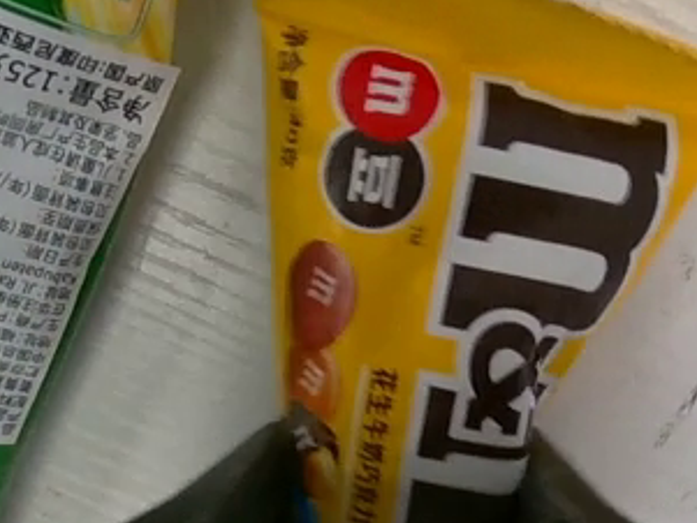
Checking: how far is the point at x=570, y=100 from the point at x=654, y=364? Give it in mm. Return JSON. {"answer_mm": 52}
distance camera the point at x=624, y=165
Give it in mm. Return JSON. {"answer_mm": 108}
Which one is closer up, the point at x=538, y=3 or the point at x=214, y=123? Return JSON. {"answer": "point at x=538, y=3"}
